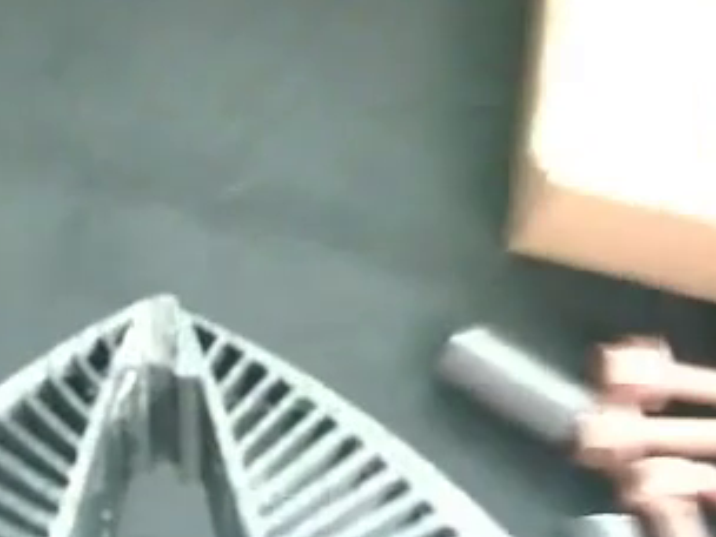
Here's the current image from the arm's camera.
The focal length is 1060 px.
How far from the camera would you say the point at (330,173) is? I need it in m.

About 0.296 m.

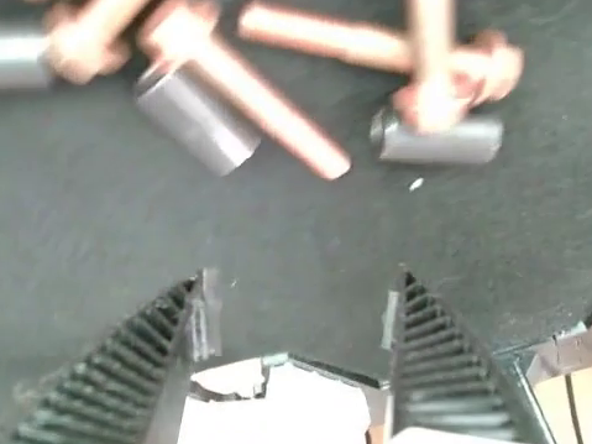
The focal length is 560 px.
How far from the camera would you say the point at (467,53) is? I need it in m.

About 0.152 m.

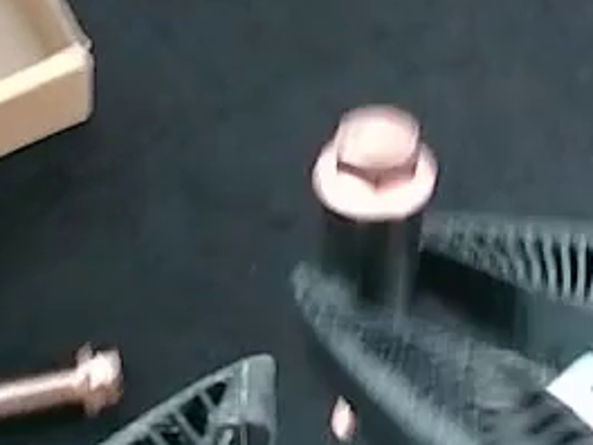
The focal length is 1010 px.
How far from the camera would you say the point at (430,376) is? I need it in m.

About 0.166 m.

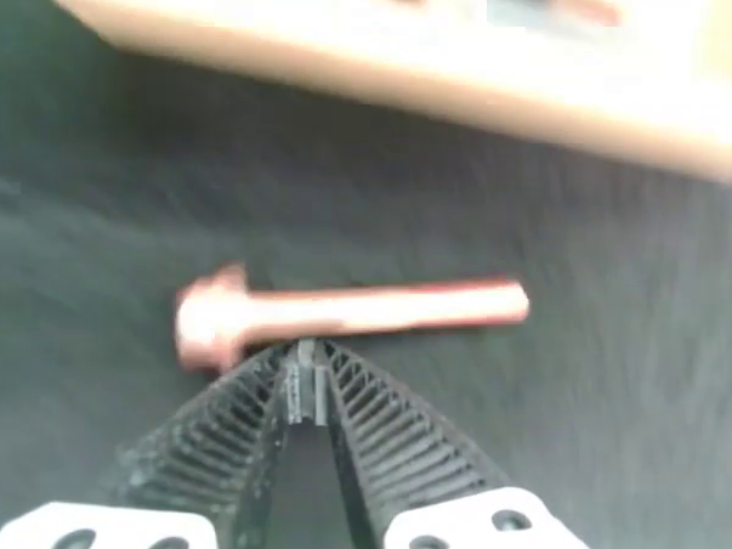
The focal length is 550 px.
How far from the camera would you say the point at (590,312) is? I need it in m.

About 0.137 m.

